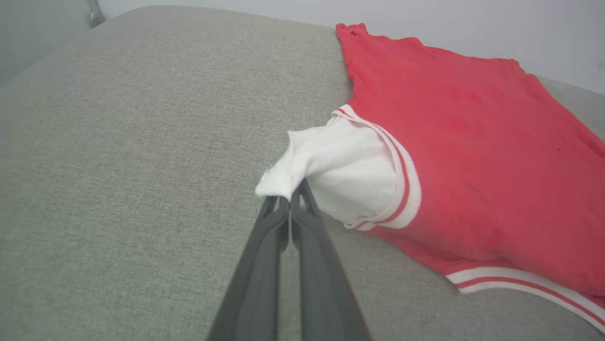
Query: Camera-wise, the surface at (511, 66) or the surface at (450, 148), which is closer?
Result: Closer: the surface at (450, 148)
Query: What's the distance from my viewpoint to the surface at (496, 146)?
Result: About 8.5 inches from the camera.
Query: From this vantage point, how far off is the surface at (370, 45)?
Result: Around 13.7 inches.
Query: Distance of the surface at (525, 139) from camera < 6 inches?
Result: No.
Query: camera to the surface at (471, 86) distance pls
Result: 12.1 inches, roughly.
Query: How far is the surface at (525, 139) from the surface at (370, 45)?
Result: Around 9.2 inches, point to point.
Query: What's the depth of the surface at (423, 128) in this frame?
Result: Depth: 8.8 inches.
